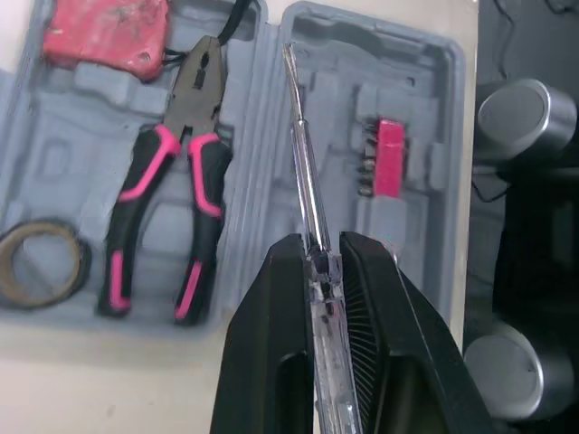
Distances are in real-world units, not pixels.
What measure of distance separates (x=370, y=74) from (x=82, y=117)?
167 mm

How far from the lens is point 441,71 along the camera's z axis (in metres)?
0.23

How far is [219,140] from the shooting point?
0.19m

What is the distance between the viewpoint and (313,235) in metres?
0.10

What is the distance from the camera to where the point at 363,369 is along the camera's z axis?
0.222 ft

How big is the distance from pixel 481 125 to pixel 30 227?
38.4cm

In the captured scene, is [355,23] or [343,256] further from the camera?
[355,23]

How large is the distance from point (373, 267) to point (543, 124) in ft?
1.10

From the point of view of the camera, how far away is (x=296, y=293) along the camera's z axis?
2.69 inches

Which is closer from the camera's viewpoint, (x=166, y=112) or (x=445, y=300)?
(x=166, y=112)

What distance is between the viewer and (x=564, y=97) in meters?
0.33

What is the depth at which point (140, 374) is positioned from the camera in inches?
7.24

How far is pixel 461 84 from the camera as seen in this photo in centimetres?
23.4

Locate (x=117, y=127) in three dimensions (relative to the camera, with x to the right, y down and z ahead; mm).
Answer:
(-93, -49, 187)

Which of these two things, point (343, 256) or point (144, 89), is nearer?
point (343, 256)

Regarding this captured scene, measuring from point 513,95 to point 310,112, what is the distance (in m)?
0.25

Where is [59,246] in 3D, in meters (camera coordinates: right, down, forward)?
(-0.115, 0.013, 0.175)
